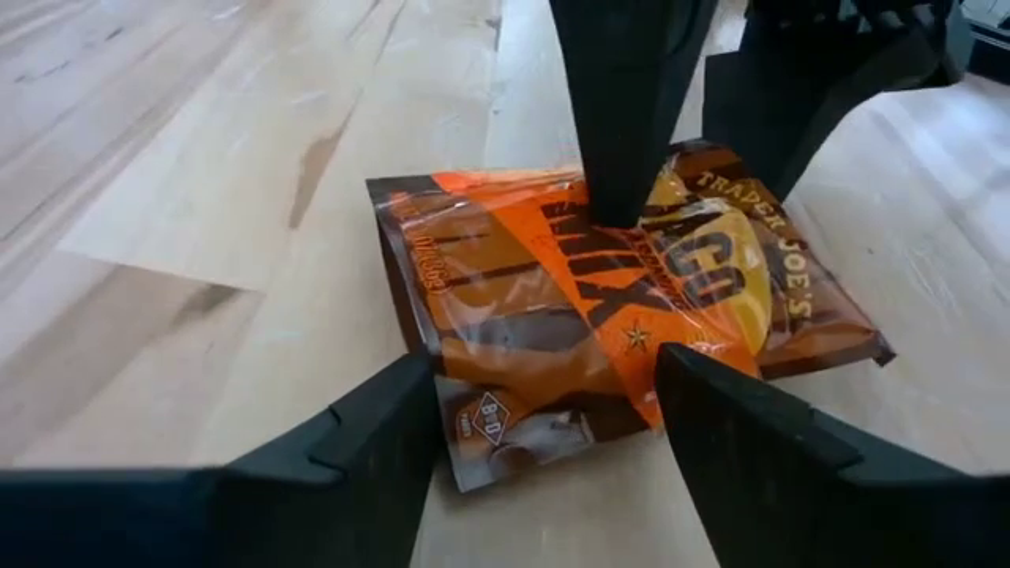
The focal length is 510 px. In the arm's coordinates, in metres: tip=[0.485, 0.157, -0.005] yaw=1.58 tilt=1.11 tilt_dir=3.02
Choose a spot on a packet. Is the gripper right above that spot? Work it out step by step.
Packet: pixel (545, 298)
Going straight down, the gripper lands at: (553, 368)
Offset right in the image ~ -0.006 m
Offset up in the image ~ 0.006 m
Image right, in the arm's axes = (cos(yaw), sin(yaw)) = (cos(1.58), sin(1.58)) = (-0.009, 1.000)
Image up, in the arm's axes = (-sin(yaw), cos(yaw)) = (-1.000, -0.009)
Move = offset right * image right + offset up * image up = -0.006 * (-0.009, 1.000) + 0.006 * (-1.000, -0.009) = (-0.006, -0.006) m
Goal = tip + move = (0.485, 0.157) + (-0.006, -0.006) = (0.479, 0.151) m
Distance to move = sqrt((-0.006)**2 + (-0.006)**2) = 0.008 m
Lined up (within 0.02 m)? 0.008 < 0.02, so yes
